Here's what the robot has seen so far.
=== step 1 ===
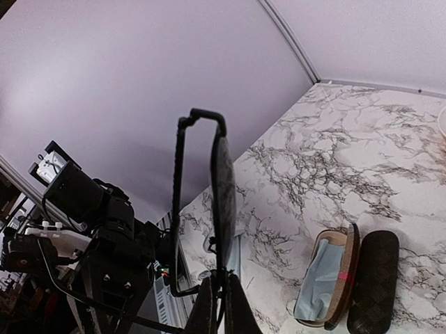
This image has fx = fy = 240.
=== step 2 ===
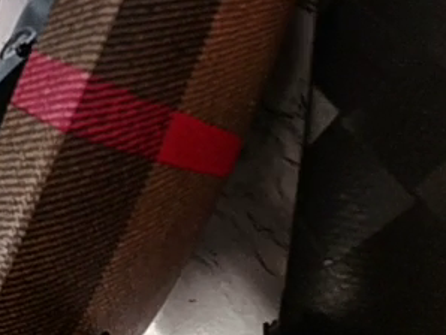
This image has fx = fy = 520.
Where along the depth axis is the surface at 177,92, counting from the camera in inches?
3.0

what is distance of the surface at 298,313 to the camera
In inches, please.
3.9

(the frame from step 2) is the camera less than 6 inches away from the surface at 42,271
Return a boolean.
true

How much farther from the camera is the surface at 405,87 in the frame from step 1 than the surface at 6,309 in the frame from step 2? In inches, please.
16.1

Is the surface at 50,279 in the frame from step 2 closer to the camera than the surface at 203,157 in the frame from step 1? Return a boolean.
true

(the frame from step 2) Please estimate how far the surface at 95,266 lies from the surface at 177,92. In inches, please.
1.2

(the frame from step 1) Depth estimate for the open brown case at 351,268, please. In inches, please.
10.2

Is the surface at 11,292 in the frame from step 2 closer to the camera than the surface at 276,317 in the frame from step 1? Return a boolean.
true

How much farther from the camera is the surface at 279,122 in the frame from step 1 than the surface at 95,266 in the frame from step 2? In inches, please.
27.4

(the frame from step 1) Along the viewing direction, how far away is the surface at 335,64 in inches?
26.9

